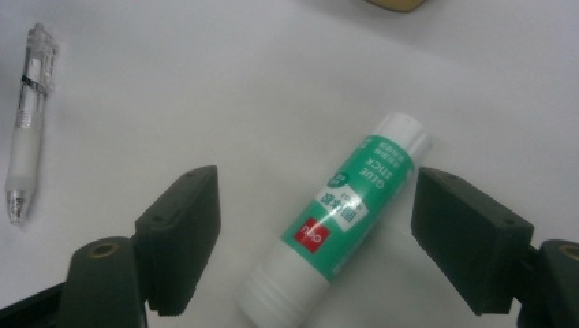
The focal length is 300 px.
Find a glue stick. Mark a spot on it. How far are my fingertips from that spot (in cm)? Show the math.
Where the fingertips would meet: pixel (312, 181), depth ≈ 11.2 cm
Glue stick: pixel (286, 284), depth ≈ 9.9 cm
Forward = object depth - fingertip depth = 9.9 - 11.2 = -1.3 cm
Right of the fingertips ≈ -1.0 cm
Down from the fingertips ≈ 3.4 cm
Distance = √(forward² + right² + down²) = √((-1.3)² + (-1.0)² + 3.4²) = 3.8 cm
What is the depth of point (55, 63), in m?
0.198
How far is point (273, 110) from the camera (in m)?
0.160
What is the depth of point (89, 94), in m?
0.182
